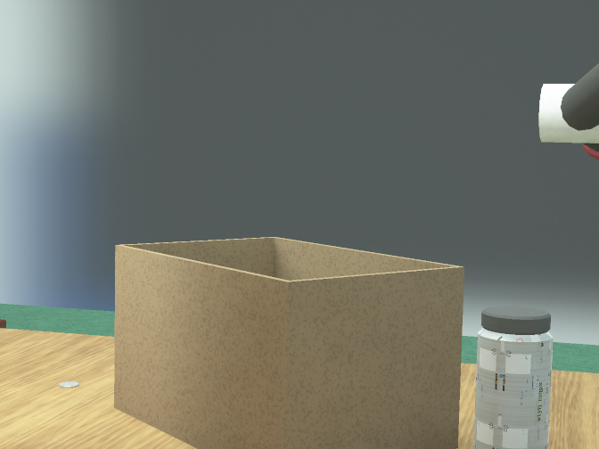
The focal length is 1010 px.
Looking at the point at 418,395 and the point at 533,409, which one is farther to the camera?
the point at 418,395

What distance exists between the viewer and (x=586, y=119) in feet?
3.87

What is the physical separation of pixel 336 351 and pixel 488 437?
0.14 metres

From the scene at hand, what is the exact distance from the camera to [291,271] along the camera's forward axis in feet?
3.69

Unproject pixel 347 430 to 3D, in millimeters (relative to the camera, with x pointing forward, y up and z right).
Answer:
(849, -174, 40)

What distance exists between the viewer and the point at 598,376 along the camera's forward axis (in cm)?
123.0

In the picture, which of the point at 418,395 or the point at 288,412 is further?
the point at 418,395

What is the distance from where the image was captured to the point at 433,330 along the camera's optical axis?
90.1 cm

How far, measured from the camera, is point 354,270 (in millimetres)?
1035

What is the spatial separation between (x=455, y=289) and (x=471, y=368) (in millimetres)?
378

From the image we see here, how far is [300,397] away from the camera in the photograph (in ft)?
2.68

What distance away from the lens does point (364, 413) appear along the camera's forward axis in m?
0.86

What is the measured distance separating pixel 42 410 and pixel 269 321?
34.2cm

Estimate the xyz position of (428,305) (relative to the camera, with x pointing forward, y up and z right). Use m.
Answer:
(0.894, -0.072, 0.115)

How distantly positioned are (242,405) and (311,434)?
0.07 m

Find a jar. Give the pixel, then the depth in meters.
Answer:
(513, 379), 0.812 meters

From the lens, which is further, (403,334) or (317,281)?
(403,334)

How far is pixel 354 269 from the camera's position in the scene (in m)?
1.03
